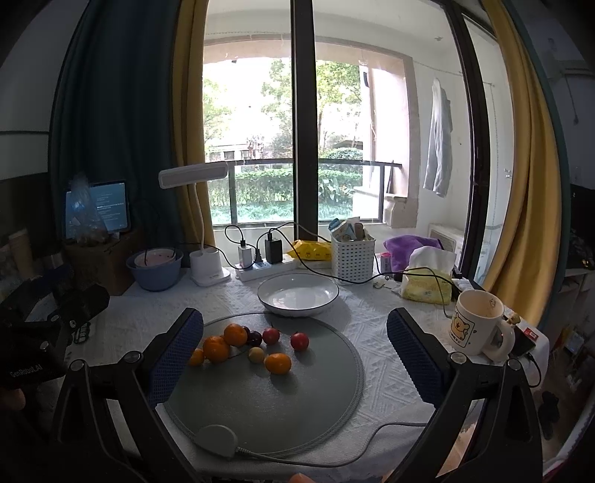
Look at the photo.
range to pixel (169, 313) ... 1.4 feet.
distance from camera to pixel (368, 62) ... 5.3 feet.
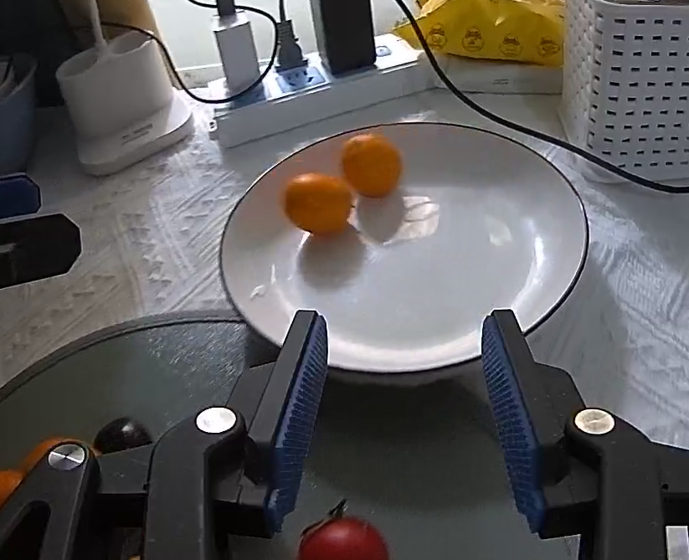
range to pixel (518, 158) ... 0.9 feet.
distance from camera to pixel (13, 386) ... 0.8 feet.
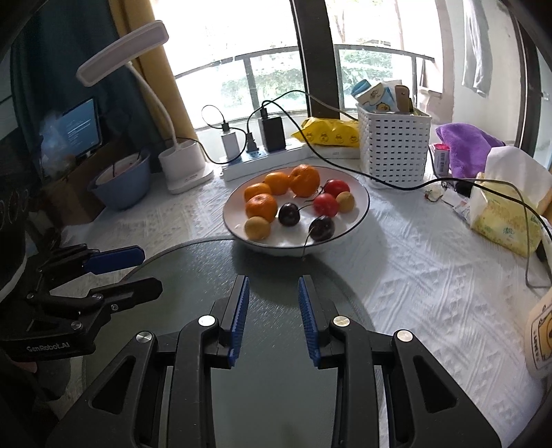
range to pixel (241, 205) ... 0.9 feet.
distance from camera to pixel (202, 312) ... 0.6 feet.
